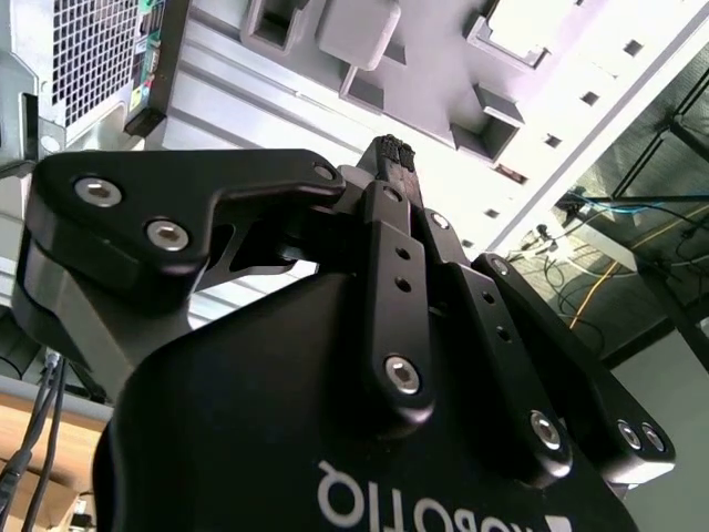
Operator: So is point (193, 141) further from the camera than 36 inches, would you say?
(A) Yes (B) No
Robot: (B) No
Operator: Straight-line distance, point (79, 488) to point (219, 124)?
(A) 101.0 inches (B) 22.9 inches (C) 48.1 inches (D) 10.9 inches
Robot: (C) 48.1 inches
Operator: camera distance: point (645, 211) less than point (101, 109)?
(A) Yes (B) No
Robot: (B) No
